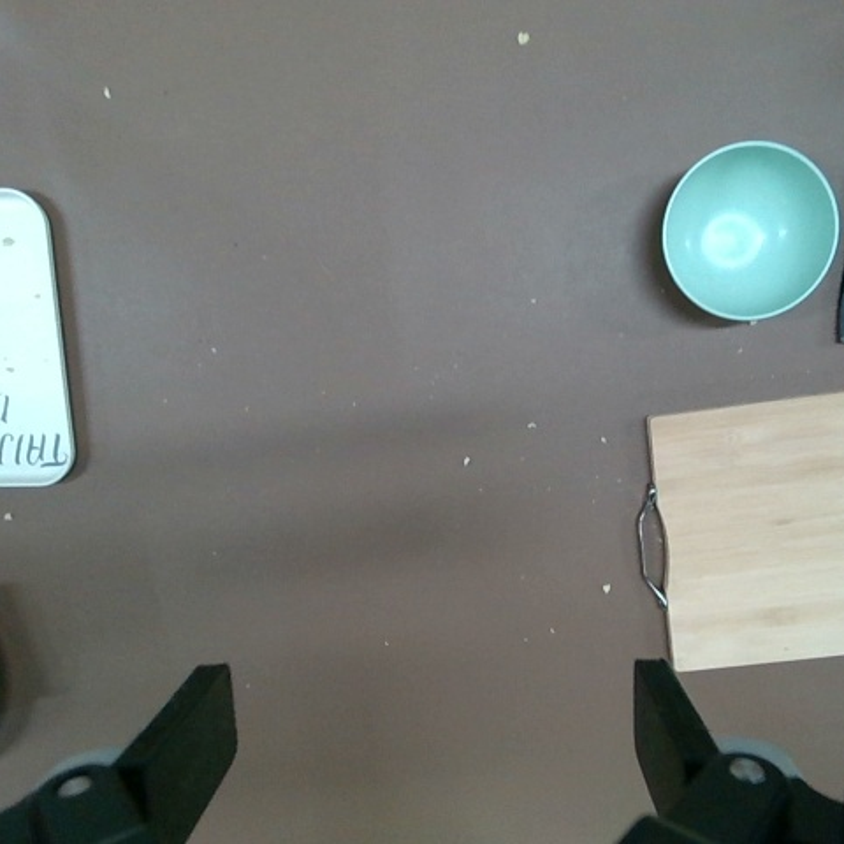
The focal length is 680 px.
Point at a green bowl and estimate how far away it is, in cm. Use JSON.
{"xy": [751, 218], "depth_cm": 55.5}
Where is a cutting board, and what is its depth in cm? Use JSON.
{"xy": [802, 526], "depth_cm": 59.2}
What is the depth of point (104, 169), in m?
0.590
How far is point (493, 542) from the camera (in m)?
0.620
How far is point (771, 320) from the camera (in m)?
0.579
